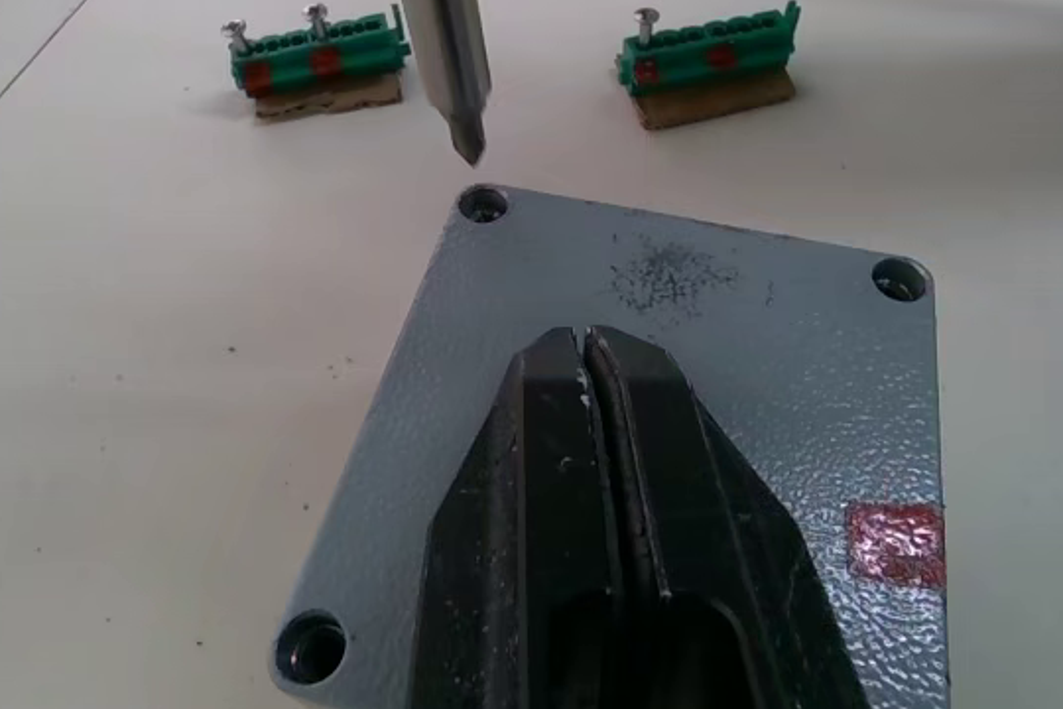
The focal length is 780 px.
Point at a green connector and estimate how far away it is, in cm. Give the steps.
Position in the image: (735, 48)
Opposite edges: (619, 57), (793, 33)
Size in the image = √((793 - 619)² + (57 - 33)²) = 176 px
Actual size ≈ 4.6 cm
Distance = focal length · actual size / size in the image = 780 · 4.6 / 176 = 20.4 cm
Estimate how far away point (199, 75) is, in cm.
23.8
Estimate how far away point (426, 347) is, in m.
0.11
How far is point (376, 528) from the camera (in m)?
0.10
